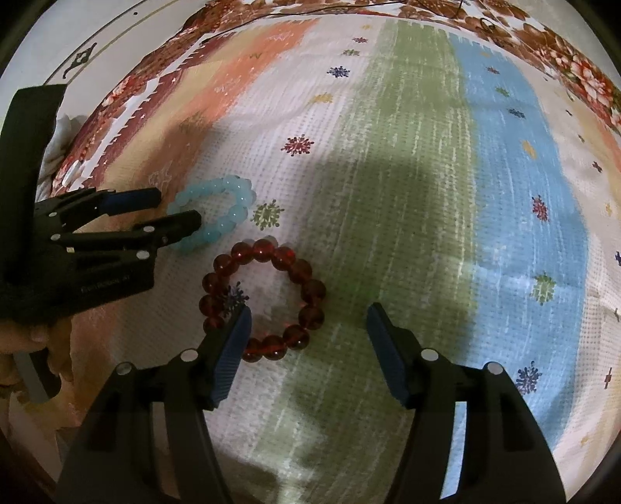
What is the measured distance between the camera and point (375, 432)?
9.3 centimetres

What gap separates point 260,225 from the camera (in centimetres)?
14.5

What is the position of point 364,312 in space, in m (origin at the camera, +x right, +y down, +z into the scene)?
(0.028, 0.032, 0.118)

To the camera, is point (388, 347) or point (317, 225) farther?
point (317, 225)

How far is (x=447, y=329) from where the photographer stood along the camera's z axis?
105mm

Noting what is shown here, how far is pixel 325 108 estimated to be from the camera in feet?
0.569

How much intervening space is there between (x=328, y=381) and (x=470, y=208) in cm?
13.3

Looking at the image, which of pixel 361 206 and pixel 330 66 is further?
pixel 330 66

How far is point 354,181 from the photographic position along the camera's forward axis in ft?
0.477

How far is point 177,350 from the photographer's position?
125 mm

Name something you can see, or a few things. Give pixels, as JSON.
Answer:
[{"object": "dark red bead bracelet", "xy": [306, 287]}, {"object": "white floor", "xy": [59, 43]}]

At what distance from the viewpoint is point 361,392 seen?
4.07 inches

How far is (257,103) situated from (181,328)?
202mm

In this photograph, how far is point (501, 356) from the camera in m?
0.091

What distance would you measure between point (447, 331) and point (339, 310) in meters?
0.060

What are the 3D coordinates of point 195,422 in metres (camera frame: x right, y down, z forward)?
(-0.030, 0.045, 0.045)

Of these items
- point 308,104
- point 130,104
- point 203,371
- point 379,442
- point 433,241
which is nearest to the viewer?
point 203,371

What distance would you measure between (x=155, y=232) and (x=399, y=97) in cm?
21.6
